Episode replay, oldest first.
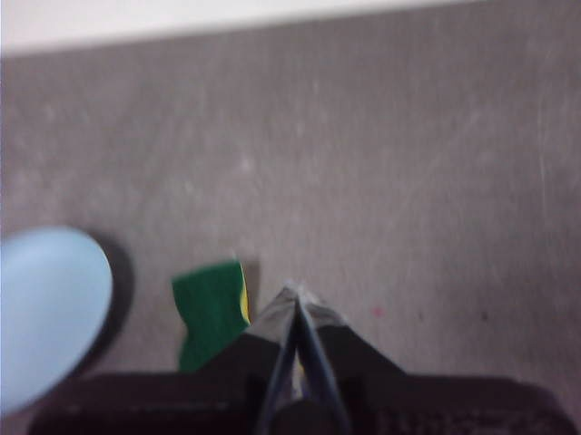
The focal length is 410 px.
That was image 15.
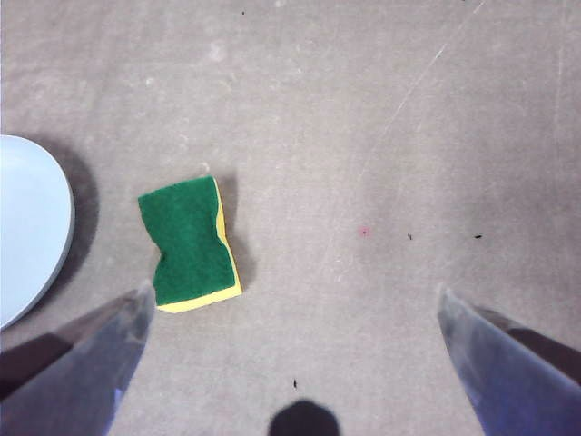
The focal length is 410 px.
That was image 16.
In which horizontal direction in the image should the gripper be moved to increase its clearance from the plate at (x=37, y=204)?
Right.
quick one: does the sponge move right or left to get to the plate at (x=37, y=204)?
Left.
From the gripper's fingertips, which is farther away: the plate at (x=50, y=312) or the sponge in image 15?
The plate.
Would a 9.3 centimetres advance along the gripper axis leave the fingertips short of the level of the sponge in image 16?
Yes.
